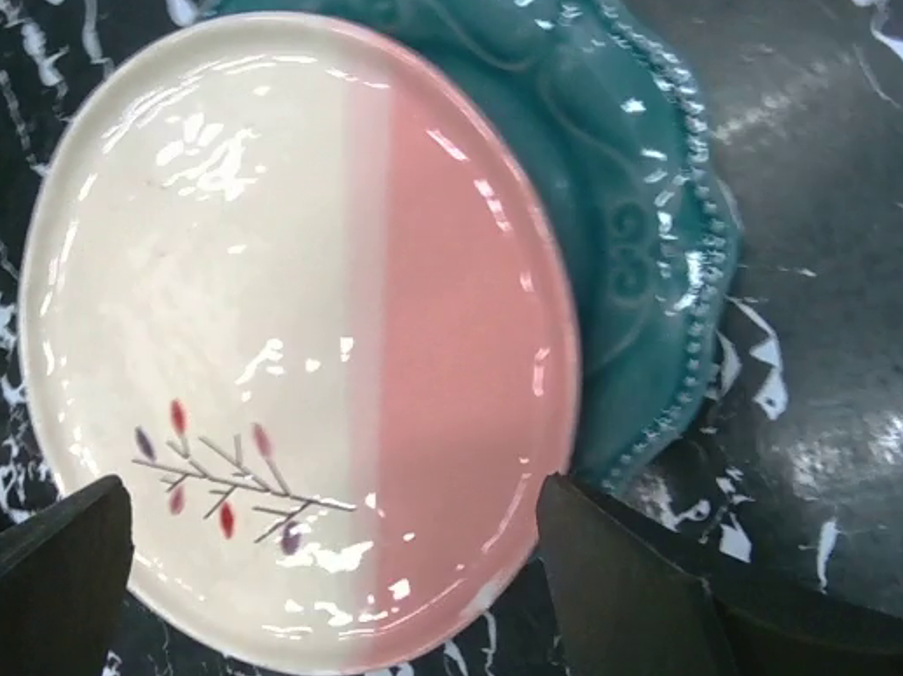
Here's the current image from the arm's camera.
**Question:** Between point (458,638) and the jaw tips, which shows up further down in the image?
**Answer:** Point (458,638).

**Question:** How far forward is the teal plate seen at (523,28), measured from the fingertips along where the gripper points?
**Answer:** 127 mm.

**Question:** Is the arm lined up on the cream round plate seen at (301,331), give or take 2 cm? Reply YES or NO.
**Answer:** NO.

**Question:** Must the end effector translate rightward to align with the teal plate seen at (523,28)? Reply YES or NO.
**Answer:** YES.

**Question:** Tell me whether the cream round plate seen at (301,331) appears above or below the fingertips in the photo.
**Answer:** Above.

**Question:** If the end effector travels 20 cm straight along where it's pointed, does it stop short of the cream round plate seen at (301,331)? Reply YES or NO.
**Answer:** NO.

